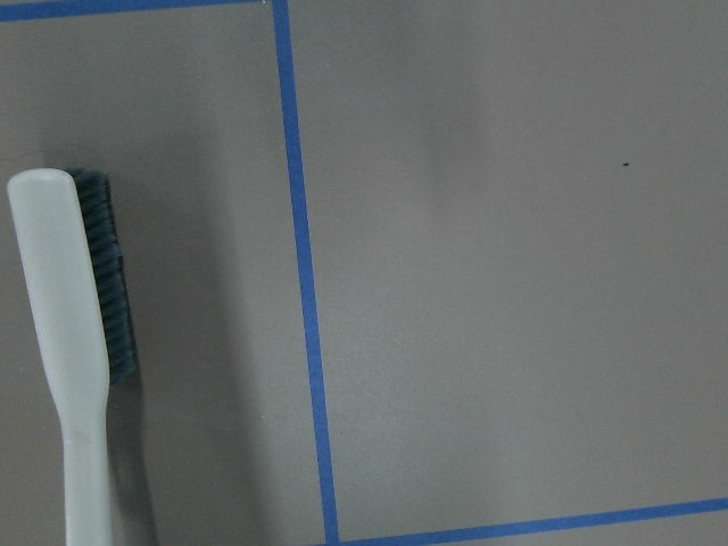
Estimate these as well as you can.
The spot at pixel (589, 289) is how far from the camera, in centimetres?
37.8

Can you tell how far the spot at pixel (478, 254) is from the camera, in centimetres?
37.2

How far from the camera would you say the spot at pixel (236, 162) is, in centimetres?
35.6

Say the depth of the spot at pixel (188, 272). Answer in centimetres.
36.5

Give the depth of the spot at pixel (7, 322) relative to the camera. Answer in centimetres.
36.4

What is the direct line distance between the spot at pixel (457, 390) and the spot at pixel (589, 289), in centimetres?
12.0

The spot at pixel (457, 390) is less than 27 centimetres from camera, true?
Nope.

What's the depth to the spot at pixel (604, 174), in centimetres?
36.8

